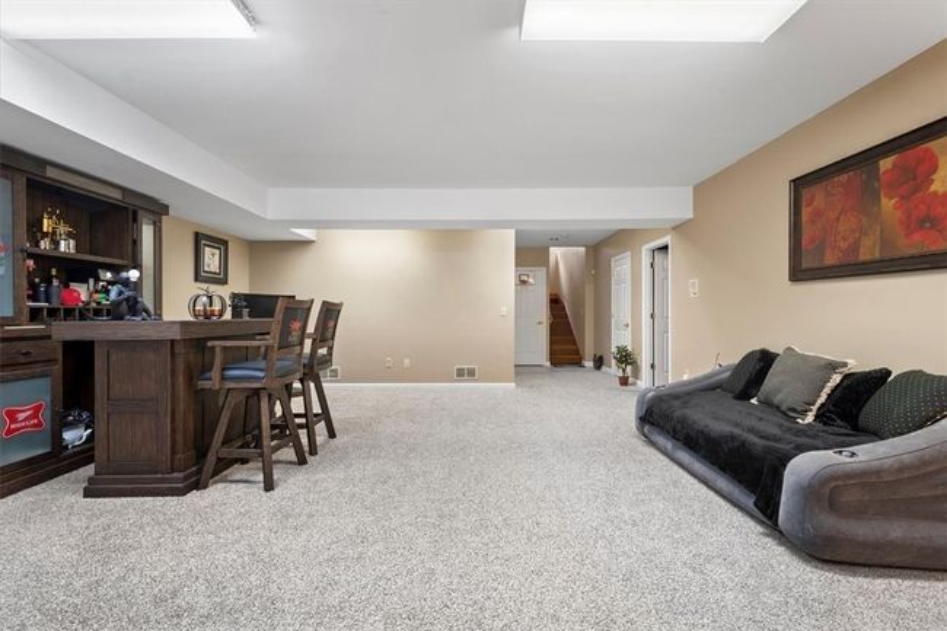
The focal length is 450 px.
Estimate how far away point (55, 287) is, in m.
3.242
